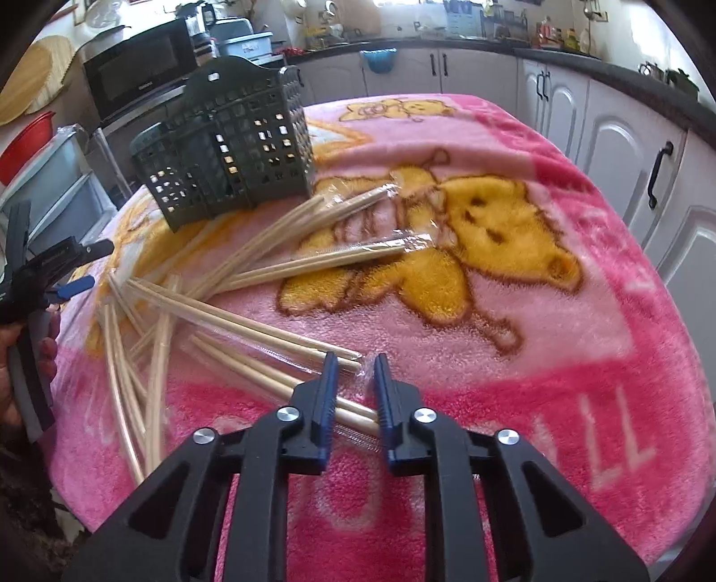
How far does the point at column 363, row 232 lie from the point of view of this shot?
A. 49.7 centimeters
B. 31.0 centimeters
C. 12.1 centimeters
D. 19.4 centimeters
D
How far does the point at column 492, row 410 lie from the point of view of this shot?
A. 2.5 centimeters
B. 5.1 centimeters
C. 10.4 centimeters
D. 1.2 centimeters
C
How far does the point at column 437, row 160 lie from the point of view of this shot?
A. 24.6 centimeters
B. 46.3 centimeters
A
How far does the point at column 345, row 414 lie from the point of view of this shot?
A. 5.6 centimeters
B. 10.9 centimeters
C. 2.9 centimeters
B
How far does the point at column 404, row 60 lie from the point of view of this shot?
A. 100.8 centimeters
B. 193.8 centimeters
A
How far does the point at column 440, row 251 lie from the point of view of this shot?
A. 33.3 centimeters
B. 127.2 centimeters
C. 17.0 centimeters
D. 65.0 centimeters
C
